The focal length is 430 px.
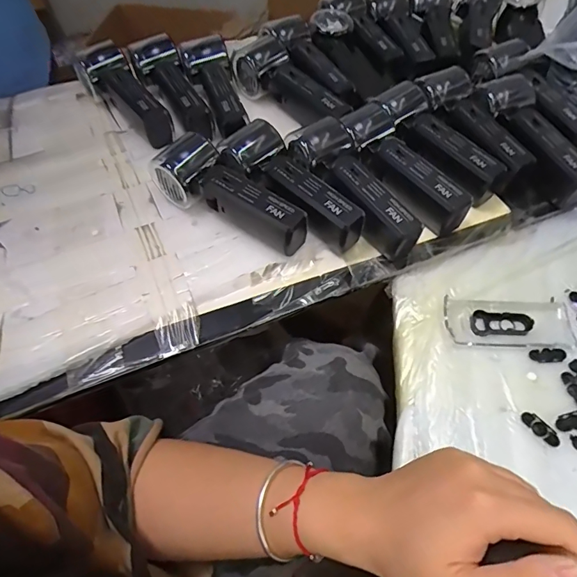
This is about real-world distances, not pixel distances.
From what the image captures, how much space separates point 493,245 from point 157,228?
13.05 inches

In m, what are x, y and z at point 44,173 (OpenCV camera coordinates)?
(-0.267, -0.126, 0.470)

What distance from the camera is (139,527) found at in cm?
29.3

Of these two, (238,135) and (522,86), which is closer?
(238,135)

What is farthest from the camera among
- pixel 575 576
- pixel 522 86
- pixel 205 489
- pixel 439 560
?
pixel 522 86

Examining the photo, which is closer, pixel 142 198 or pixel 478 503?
pixel 478 503

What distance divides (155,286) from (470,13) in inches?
22.37

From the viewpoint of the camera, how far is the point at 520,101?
0.490 meters

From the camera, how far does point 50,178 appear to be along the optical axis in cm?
46.5

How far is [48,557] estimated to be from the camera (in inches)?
8.12

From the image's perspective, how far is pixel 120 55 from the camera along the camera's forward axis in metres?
0.499

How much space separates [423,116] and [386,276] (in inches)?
7.33

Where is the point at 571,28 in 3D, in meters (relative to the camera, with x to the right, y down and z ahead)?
(0.316, -0.290, 0.478)

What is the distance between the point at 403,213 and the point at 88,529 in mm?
329

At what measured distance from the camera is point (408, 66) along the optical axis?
530 mm

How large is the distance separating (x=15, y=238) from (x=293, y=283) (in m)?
0.276

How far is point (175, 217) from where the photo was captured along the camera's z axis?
1.406ft

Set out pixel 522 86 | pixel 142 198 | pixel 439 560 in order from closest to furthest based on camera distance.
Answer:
1. pixel 439 560
2. pixel 142 198
3. pixel 522 86

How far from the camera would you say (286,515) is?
268 mm

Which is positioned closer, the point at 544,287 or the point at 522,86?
the point at 544,287

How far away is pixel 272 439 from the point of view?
1.141 feet

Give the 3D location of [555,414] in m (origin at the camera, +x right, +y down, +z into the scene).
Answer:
(0.208, 0.098, 0.334)

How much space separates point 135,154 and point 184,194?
10.2 centimetres
